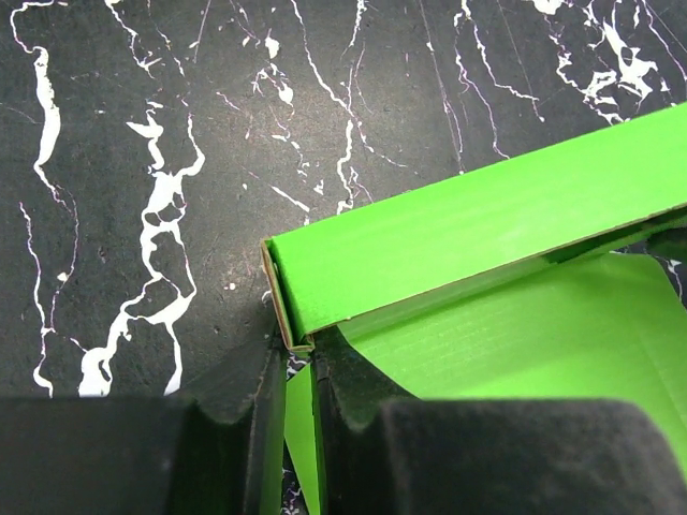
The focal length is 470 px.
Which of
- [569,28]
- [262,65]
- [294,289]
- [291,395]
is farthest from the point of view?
[569,28]

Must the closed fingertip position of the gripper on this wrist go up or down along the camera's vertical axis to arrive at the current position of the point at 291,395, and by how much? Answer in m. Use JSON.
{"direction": "down", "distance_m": 0.031}

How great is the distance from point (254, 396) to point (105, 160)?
5.35 inches

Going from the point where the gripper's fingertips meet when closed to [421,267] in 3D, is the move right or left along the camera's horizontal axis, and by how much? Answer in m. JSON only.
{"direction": "right", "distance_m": 0.030}

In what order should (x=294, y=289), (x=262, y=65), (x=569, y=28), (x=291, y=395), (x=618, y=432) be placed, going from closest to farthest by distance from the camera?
(x=618, y=432)
(x=294, y=289)
(x=291, y=395)
(x=262, y=65)
(x=569, y=28)

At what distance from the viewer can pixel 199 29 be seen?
187mm

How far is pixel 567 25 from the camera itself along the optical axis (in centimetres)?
22.4

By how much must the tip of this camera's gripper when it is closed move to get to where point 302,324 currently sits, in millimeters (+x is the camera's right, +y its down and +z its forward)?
(6, -6, -54)

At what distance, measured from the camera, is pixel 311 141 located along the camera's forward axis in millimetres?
189

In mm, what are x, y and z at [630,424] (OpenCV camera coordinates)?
(20, 12, 34)

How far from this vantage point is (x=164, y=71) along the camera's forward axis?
0.594ft

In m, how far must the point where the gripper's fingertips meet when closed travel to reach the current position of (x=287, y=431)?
0.048

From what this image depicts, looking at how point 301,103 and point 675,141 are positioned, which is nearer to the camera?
point 675,141

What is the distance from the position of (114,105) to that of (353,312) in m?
0.140

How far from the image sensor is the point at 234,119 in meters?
0.184

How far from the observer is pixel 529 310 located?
0.187 meters

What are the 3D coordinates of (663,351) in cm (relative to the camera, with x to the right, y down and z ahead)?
(12.9, 3.8, 19.5)

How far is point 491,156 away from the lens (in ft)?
0.670

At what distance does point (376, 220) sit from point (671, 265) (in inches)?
6.97

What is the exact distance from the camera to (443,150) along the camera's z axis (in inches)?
7.87

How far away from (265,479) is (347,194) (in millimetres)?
135

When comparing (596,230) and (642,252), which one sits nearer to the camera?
(596,230)

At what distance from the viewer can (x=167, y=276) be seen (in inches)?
6.61

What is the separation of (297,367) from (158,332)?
2.08 inches

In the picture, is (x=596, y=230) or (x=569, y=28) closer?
(x=596, y=230)

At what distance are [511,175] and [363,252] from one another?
37 millimetres

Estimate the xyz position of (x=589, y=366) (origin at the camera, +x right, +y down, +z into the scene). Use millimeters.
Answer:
(95, 42, 187)
